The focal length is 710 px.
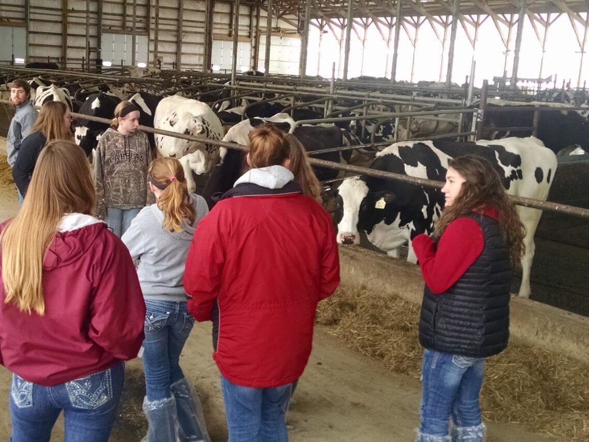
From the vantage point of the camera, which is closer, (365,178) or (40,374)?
(40,374)

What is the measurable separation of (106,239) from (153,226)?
2.61ft

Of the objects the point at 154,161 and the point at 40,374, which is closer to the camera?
the point at 40,374

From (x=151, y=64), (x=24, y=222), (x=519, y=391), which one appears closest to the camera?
(x=24, y=222)

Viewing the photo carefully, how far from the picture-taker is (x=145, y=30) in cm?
3723

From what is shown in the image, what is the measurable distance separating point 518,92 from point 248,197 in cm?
1699

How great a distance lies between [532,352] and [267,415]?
2370mm

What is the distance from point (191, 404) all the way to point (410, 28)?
124 ft

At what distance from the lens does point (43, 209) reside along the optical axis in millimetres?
2130

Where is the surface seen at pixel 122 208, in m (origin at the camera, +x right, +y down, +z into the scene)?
(-1.17, -0.08, 4.77)

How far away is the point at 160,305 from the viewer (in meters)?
2.91

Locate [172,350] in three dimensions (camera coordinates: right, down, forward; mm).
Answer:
(-523, 557, 3030)

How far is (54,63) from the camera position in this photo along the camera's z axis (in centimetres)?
2654

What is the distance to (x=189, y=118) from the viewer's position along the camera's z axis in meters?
7.83

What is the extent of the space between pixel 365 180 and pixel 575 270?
9.55ft

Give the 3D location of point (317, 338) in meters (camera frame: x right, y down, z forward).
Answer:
(0.15, 0.80, 4.88)

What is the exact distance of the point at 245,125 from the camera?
25.6 ft

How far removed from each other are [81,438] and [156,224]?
99 centimetres

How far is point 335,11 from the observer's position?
131ft

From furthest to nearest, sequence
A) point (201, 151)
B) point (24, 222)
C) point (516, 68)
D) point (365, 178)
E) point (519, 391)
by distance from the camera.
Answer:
point (516, 68) > point (201, 151) > point (365, 178) > point (519, 391) > point (24, 222)

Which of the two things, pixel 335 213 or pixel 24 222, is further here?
pixel 335 213

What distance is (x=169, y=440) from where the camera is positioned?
3.00 m

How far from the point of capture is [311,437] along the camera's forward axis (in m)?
3.56
